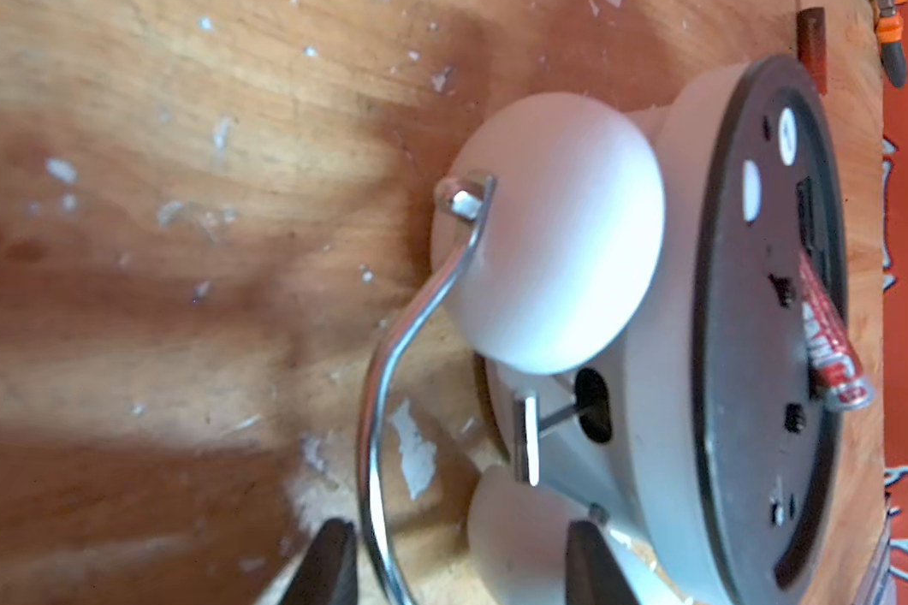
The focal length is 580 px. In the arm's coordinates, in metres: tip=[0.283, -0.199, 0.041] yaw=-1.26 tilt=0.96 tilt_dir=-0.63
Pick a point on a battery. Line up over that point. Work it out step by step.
Battery: at (827, 341)
Where the gripper would land: (377, 505)
Offset right in the picture ≈ 0.101 m
Offset up in the picture ≈ 0.023 m
Picture right, in the arm's axes = (cos(yaw), sin(yaw)) = (cos(-1.26), sin(-1.26)) = (0.306, -0.952)
Picture up, in the arm's axes = (-sin(yaw), cos(yaw)) = (0.952, 0.306)
Move = offset right * picture right + offset up * picture up = 0.101 * (0.306, -0.952) + 0.023 * (0.952, 0.306) = (0.053, -0.089) m
Goal = tip + move = (0.283, -0.199) + (0.053, -0.089) = (0.336, -0.288) m
Distance to move = sqrt(0.053^2 + (-0.089)^2) = 0.104 m
Already lined up (within 0.02 m)? 0.104 >= 0.02, so no
